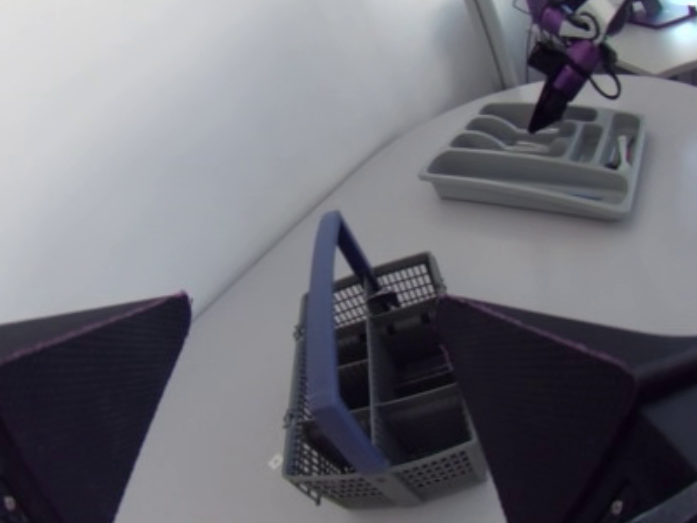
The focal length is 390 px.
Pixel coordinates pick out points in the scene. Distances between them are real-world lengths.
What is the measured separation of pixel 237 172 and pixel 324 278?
519mm

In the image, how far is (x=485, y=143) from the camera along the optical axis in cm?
67.9

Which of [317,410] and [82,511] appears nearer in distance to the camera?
[82,511]

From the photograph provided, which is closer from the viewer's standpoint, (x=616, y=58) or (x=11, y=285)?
(x=616, y=58)

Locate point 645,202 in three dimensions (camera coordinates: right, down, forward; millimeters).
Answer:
(430, -68, 444)

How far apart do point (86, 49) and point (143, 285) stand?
0.435 metres

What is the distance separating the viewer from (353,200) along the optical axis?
80.4cm

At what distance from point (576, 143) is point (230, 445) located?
0.677 m

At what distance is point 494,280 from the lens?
489 mm

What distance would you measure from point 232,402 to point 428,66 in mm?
1011

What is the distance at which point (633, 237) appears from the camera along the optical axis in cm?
42.1

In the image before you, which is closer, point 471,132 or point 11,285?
point 11,285

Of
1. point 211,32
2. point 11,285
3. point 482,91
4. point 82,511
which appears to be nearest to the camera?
point 82,511

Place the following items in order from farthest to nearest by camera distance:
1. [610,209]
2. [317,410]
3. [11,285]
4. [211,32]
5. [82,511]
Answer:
[211,32], [11,285], [610,209], [317,410], [82,511]

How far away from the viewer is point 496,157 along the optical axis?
609 mm

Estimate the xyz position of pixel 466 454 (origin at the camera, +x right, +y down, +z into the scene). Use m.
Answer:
(0.087, 0.141, 0.254)

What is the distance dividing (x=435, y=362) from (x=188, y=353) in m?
0.438

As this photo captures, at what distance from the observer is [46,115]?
0.463m

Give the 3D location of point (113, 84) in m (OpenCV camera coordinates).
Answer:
(-0.393, -0.291, 0.528)

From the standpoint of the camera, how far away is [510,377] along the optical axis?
0.074 meters

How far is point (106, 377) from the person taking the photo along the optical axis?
6.2cm

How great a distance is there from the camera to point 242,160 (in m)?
0.726

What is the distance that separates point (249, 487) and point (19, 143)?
1.991ft
